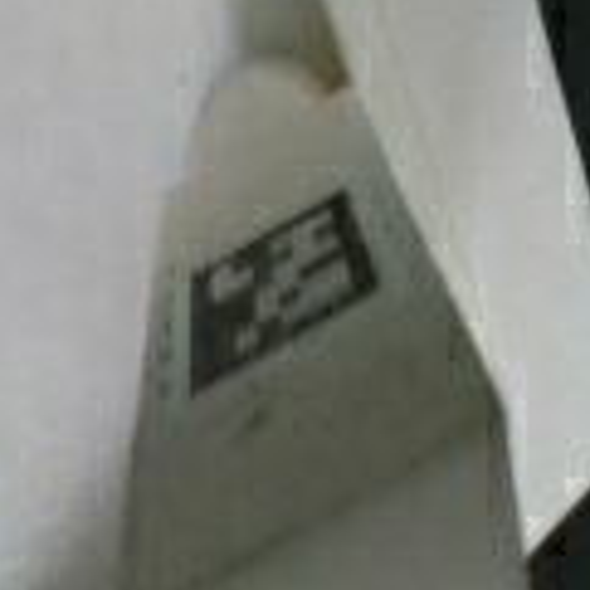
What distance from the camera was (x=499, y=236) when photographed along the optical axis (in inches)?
4.86

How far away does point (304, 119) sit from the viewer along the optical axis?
119 millimetres

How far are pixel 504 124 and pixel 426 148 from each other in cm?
1.2

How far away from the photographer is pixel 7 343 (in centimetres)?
14.3

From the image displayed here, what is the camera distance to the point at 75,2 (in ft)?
0.44

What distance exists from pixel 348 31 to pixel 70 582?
0.08 m

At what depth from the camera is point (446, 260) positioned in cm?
12.3

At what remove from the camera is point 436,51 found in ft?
0.38

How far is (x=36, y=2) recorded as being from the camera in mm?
134

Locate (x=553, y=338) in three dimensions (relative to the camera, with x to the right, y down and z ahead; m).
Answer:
(0.043, 0.004, 0.127)

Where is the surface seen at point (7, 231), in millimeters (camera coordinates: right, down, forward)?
(-52, -6, 140)

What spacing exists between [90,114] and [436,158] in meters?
0.06

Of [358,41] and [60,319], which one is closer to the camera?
[358,41]

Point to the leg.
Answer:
(295, 470)

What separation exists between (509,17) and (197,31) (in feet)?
0.18

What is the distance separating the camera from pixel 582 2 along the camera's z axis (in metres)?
0.15
